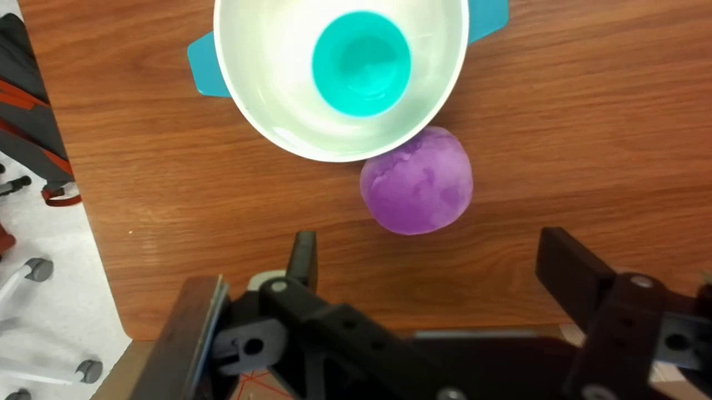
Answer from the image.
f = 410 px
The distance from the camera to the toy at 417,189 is 8.7 inches.
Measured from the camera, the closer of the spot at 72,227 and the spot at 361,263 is the spot at 361,263.
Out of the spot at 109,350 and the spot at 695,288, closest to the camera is the spot at 695,288.
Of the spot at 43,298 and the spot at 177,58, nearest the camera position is the spot at 177,58.
